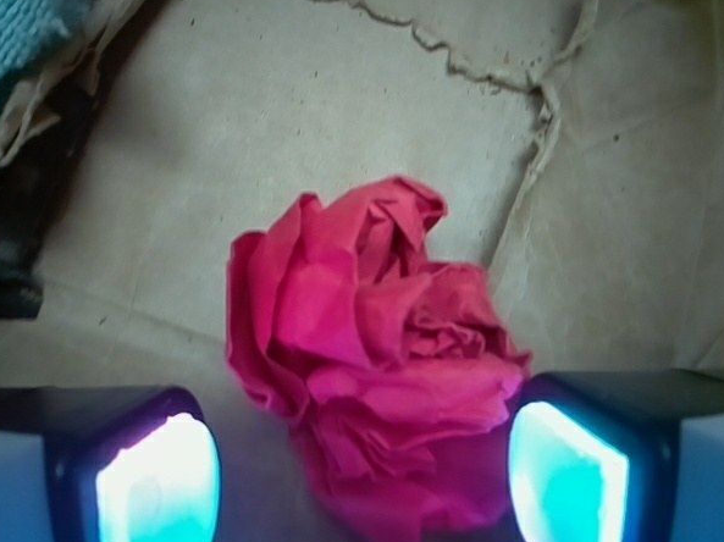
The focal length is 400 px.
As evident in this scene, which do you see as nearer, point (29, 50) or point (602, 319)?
point (29, 50)

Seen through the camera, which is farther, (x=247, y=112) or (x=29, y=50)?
(x=247, y=112)

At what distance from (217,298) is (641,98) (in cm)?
13.3

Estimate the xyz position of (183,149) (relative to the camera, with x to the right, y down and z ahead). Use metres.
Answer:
(-0.045, -0.031, 0.098)

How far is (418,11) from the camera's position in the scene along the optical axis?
112 mm

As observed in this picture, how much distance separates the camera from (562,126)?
4.47 inches

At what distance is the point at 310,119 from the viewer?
105mm

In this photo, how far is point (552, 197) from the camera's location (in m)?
0.111

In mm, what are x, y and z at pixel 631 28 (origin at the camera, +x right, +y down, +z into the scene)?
(83, -74, 118)

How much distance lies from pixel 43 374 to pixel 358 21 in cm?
12.3

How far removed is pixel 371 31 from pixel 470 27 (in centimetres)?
2.9

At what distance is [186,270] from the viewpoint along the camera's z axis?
96 mm

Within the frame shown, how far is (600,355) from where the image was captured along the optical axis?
0.105 metres

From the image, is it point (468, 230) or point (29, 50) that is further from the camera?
point (468, 230)

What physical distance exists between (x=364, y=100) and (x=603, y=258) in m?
0.077

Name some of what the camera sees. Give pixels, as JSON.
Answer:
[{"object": "cloth", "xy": [18, 23]}, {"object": "red paper", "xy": [379, 376]}]

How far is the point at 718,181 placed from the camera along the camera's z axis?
112 millimetres

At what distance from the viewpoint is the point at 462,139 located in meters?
0.111
